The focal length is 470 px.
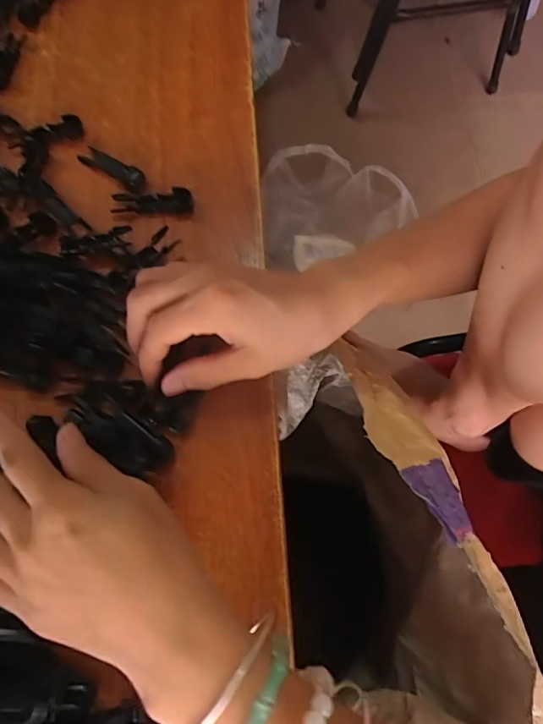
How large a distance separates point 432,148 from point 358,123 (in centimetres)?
18.5

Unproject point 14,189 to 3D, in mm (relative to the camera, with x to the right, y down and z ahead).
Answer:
(-186, -125, 342)

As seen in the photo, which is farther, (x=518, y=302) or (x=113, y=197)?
(x=113, y=197)

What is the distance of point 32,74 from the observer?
379mm

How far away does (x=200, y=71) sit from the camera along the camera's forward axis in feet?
1.23

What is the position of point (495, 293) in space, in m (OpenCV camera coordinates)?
(0.123, -0.038, 0.258)

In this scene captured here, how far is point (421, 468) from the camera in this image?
1.007 ft

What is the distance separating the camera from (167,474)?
280 mm

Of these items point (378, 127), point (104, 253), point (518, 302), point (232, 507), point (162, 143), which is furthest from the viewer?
point (378, 127)

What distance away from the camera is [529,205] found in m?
0.20

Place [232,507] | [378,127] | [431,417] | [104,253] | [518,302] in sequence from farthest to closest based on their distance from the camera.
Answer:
[378,127], [431,417], [104,253], [232,507], [518,302]

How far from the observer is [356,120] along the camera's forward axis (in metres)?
1.10

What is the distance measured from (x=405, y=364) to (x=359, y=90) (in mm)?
909

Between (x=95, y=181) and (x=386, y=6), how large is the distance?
0.86 m

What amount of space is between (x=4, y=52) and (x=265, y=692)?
19.06 inches

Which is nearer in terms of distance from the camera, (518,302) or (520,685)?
(518,302)

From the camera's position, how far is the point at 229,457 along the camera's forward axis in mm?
280

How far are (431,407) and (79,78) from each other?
1.323 ft

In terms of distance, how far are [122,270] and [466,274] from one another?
0.24 metres

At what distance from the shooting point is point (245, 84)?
371 millimetres

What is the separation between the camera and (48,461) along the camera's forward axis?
0.23m

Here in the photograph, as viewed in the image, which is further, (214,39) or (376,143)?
(376,143)

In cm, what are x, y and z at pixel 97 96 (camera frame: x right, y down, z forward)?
(-13.7, -20.9, 37.1)
